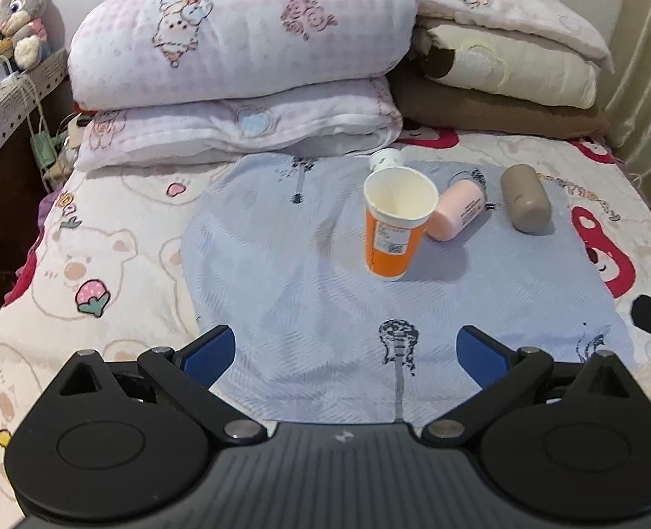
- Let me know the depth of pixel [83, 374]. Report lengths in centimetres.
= 8.0
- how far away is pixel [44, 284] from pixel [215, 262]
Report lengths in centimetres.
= 31.9
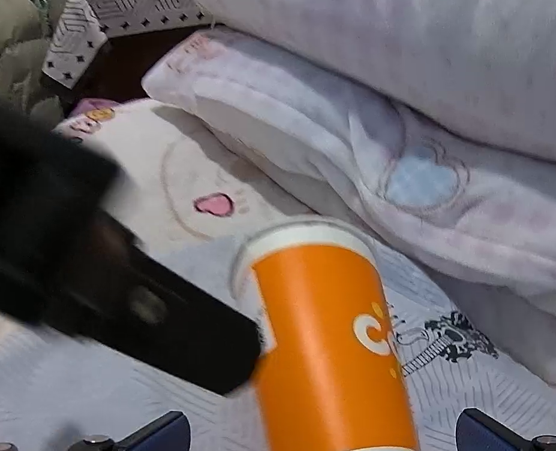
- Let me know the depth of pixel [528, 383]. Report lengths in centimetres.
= 24.3
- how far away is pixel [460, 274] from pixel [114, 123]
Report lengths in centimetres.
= 42.9
